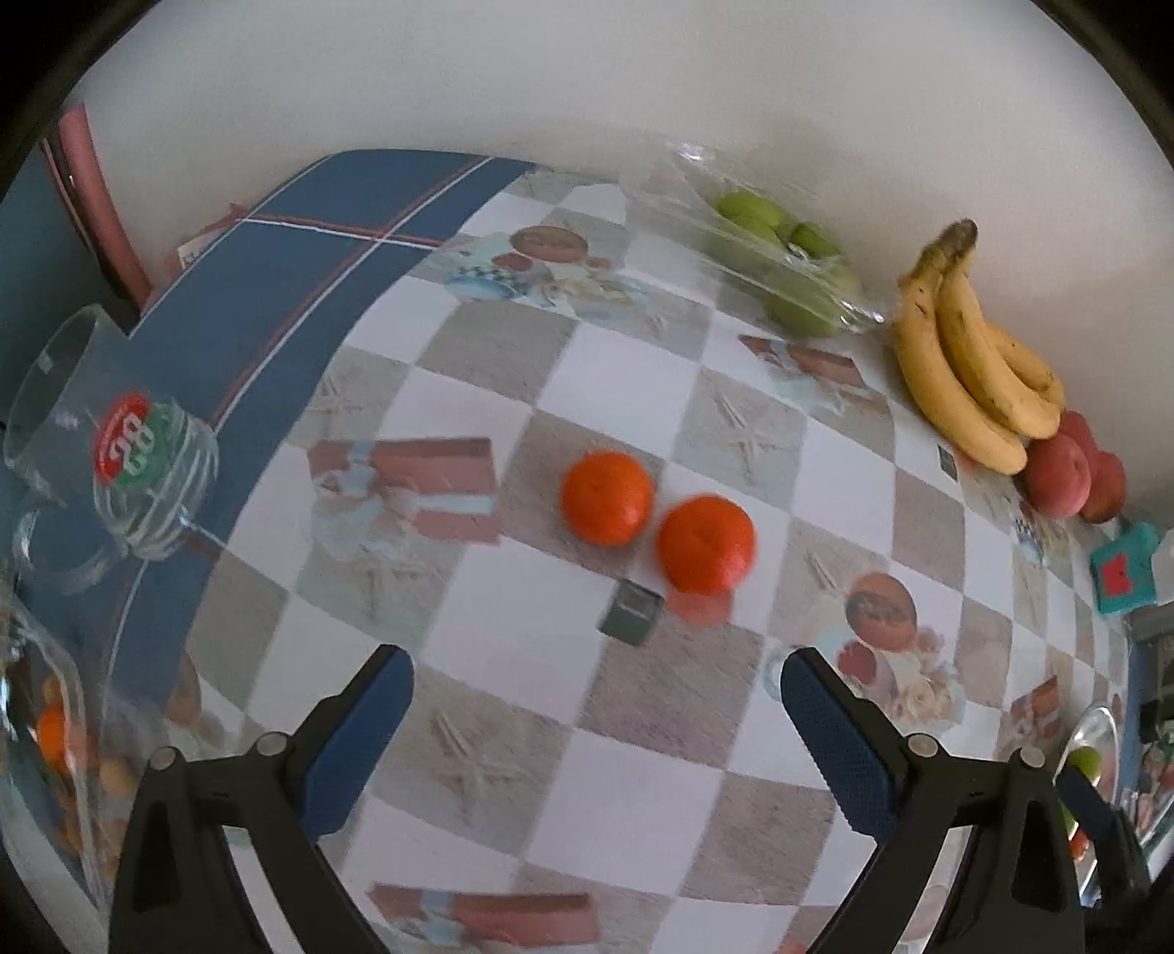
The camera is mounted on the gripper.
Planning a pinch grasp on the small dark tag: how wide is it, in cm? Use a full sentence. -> Width-wise, the small dark tag comes in at 2.1 cm.
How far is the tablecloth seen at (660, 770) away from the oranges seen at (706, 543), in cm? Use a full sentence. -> Measured in 3D, the distance from the tablecloth to the oranges is 9.2 cm.
